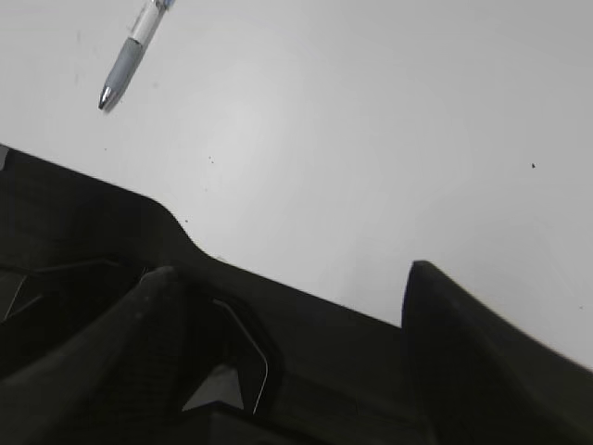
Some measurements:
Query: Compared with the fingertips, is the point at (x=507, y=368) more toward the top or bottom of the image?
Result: The point at (x=507, y=368) is nearer the bottom of the image than the fingertips.
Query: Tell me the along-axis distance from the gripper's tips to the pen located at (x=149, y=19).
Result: About 260 mm, forward only.
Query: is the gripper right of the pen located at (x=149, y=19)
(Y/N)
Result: Y
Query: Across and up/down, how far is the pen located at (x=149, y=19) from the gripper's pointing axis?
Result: It's 99 mm to the left and 59 mm up in the gripper's frame.
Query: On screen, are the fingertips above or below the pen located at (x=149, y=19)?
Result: The fingertips appear below the pen located at (x=149, y=19) in the picture.
